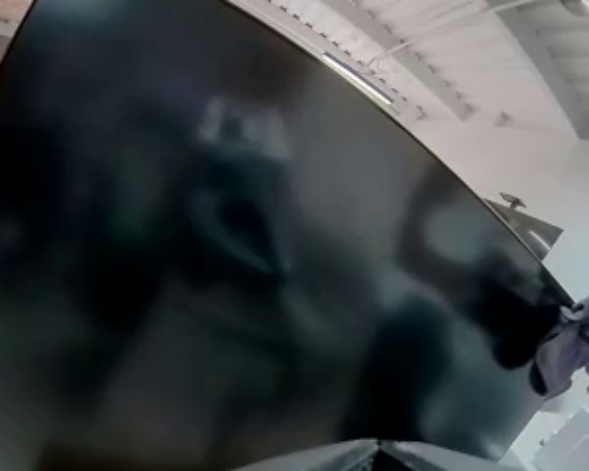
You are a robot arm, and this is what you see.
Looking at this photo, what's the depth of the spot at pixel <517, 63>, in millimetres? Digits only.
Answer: 2034
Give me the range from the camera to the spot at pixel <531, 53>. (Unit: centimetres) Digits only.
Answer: 161.8
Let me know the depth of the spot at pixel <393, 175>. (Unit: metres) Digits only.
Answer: 0.156
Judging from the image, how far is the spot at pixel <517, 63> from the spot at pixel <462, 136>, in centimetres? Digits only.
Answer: 139.6
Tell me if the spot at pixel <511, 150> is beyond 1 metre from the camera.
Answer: yes
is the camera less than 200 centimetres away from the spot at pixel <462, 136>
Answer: no
